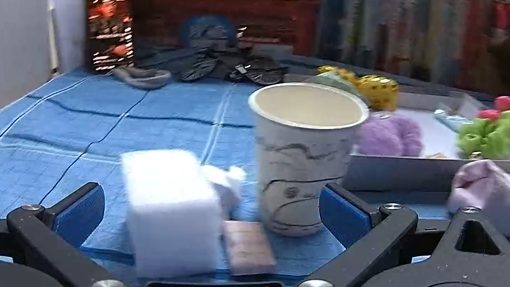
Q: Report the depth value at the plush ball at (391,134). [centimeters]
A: It's roughly 31.7 centimeters from the lens.
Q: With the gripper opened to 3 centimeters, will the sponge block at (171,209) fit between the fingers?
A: No.
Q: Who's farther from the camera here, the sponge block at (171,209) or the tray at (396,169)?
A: It's the tray.
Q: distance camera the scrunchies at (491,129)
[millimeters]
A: I'd say 310 millimeters.
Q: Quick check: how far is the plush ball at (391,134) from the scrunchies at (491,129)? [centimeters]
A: 13.9 centimeters or so.
